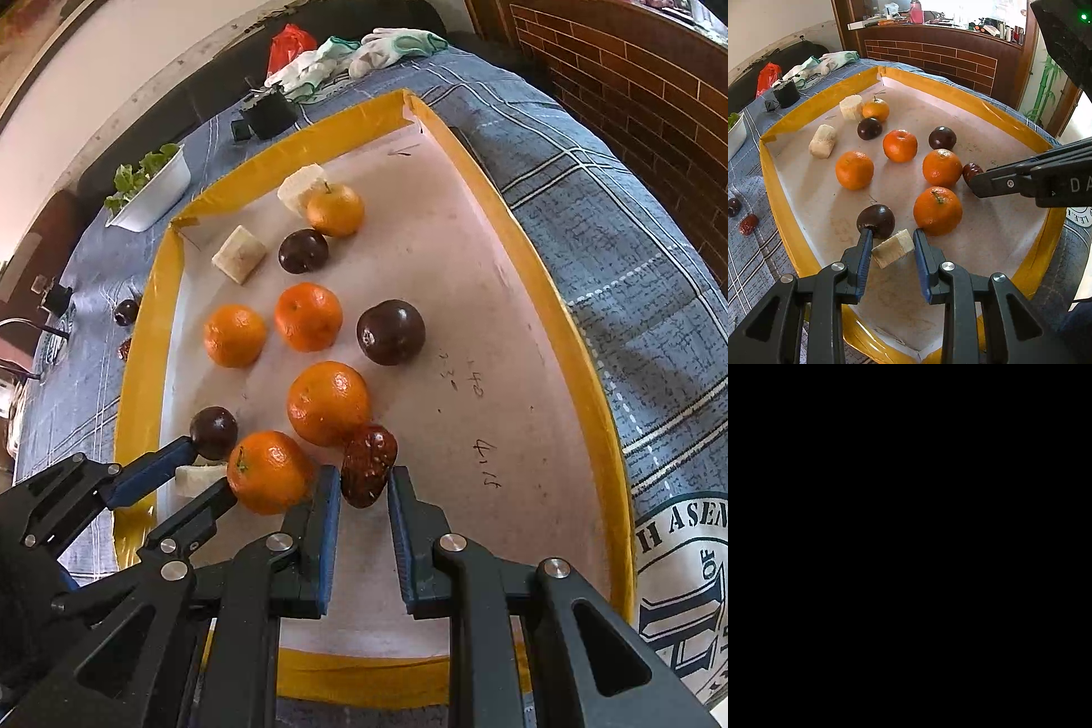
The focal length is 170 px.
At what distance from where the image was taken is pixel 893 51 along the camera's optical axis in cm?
86.7

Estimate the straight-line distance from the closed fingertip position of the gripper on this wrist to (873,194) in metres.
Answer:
0.047

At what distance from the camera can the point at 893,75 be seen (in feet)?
0.798

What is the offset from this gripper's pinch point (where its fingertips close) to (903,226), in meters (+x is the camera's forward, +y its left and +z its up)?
(0.013, -0.007, 0.002)

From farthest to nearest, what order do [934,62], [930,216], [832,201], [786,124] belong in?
1. [934,62]
2. [786,124]
3. [832,201]
4. [930,216]

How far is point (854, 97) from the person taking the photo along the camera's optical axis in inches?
8.14

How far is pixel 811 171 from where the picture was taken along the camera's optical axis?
0.587ft

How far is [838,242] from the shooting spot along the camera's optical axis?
135 mm

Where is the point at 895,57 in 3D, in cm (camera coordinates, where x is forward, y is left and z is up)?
(88.8, 6.7, 79.6)

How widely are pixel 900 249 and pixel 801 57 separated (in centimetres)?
159.7

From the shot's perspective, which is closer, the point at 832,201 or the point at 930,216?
the point at 930,216

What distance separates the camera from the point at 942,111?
8.79 inches

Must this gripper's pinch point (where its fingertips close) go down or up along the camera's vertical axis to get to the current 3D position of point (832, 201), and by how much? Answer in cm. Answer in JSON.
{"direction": "up", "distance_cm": 2.1}

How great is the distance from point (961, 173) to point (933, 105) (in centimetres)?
13.1

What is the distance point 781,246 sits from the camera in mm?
131

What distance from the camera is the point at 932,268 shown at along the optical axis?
0.077 m

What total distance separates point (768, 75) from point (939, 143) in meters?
1.083

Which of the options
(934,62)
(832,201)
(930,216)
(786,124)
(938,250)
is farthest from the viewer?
(934,62)

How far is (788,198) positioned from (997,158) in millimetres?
240

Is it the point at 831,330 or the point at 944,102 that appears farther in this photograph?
the point at 944,102

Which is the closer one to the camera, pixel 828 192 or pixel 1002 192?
pixel 1002 192

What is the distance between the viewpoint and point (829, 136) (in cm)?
17.7

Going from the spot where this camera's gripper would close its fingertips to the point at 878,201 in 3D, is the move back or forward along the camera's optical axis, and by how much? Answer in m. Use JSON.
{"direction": "forward", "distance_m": 0.027}

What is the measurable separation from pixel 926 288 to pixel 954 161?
0.105m

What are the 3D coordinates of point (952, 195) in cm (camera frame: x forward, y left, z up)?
(12.4, -3.2, -1.0)

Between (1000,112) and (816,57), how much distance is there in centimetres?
157.3

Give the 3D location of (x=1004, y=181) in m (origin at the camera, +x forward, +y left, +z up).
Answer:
(0.104, -0.064, 0.001)
